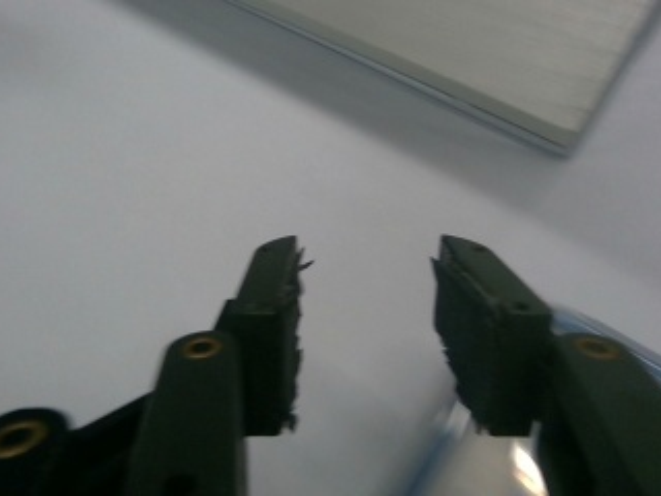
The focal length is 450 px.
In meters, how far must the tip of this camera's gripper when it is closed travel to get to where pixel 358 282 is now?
0.078

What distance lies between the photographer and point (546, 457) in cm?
7.2

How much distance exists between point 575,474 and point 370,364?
0.112m

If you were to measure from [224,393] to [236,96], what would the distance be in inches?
8.76

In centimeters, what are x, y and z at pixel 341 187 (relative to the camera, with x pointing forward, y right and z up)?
(21.6, 0.5, 2.9)

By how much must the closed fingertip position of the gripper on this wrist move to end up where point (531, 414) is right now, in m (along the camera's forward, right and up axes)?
(-0.036, 0.026, -0.022)

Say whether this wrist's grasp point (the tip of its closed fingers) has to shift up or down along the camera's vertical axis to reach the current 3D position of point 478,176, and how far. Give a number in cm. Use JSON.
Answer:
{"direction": "up", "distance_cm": 4.0}

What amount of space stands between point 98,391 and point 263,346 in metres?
0.131

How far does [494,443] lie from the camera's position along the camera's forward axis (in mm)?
155

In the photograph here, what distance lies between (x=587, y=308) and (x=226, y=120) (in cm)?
19.5

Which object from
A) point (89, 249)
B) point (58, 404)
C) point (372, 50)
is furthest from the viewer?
point (372, 50)

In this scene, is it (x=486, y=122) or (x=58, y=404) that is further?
(x=486, y=122)

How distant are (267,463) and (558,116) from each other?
0.196 meters

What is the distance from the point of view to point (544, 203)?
20.5 cm

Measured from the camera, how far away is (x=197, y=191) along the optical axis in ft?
0.719

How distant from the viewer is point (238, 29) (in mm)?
284

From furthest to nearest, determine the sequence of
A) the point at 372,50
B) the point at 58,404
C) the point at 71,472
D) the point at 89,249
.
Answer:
the point at 372,50 > the point at 89,249 > the point at 58,404 > the point at 71,472

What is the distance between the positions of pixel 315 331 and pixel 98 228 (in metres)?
0.116

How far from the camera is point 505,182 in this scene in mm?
212

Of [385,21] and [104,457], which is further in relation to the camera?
[385,21]

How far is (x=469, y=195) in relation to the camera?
0.686ft

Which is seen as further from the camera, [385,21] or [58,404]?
[385,21]

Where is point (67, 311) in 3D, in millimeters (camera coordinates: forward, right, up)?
(190, -112, -27)

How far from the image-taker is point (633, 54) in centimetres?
23.7

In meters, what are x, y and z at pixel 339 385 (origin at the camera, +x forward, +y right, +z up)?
(0.168, 0.004, -0.052)

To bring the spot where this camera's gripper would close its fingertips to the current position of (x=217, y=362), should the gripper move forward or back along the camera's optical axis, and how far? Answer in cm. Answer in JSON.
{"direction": "back", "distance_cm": 4.5}

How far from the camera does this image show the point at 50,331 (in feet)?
0.609
